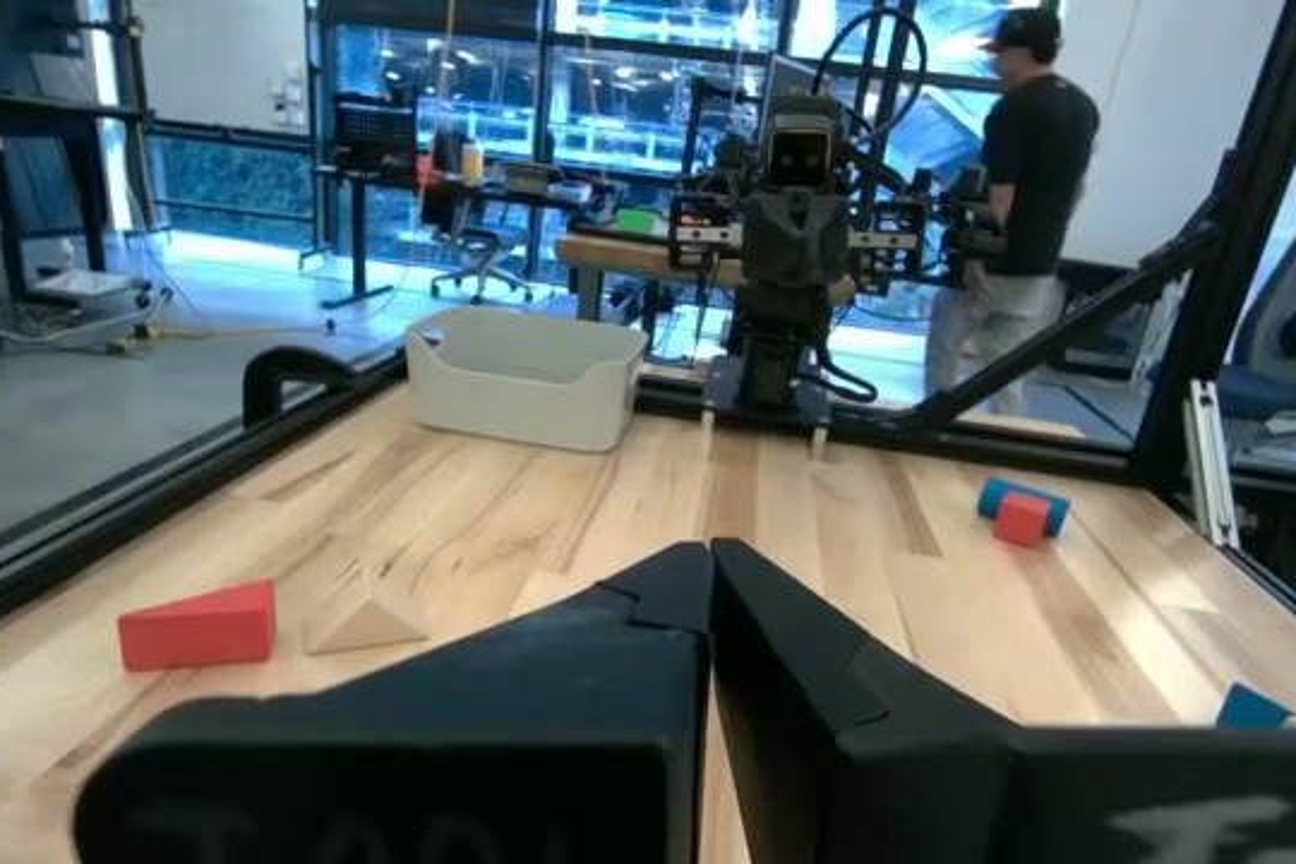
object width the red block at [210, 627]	3.1 cm
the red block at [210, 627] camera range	34.7 cm
